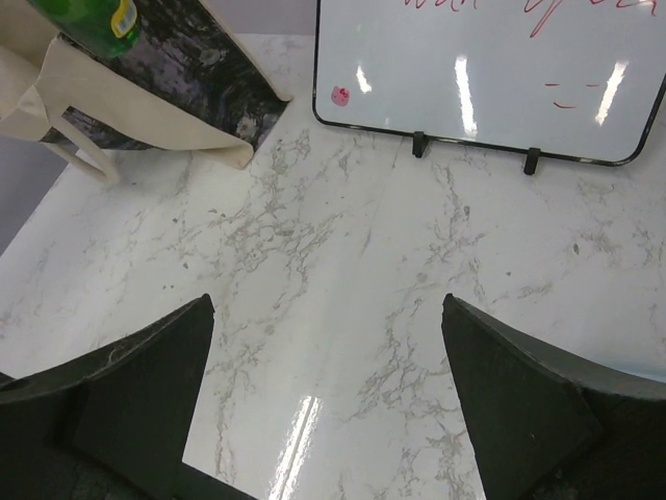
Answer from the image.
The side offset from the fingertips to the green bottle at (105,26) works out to 19.5cm left.
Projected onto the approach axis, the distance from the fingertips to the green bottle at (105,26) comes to 30.2cm.
